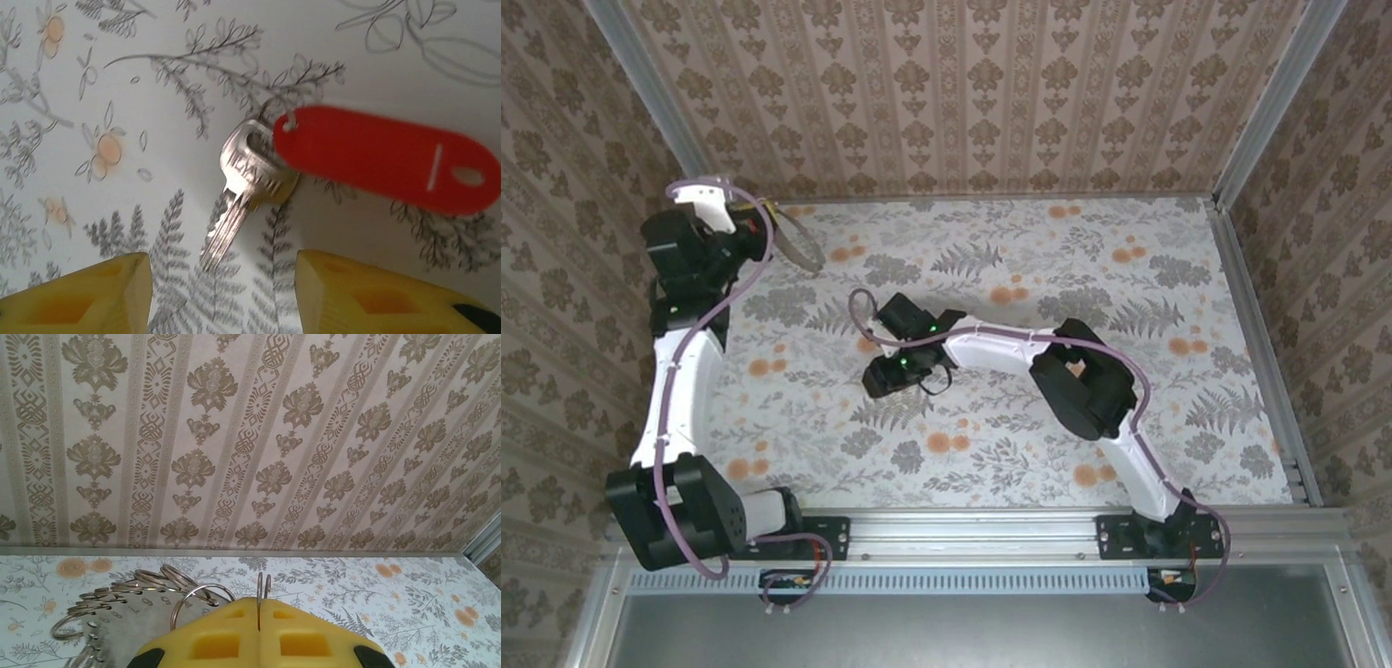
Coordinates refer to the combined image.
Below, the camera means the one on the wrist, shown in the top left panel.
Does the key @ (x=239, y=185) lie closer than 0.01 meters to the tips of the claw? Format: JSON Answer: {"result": false}
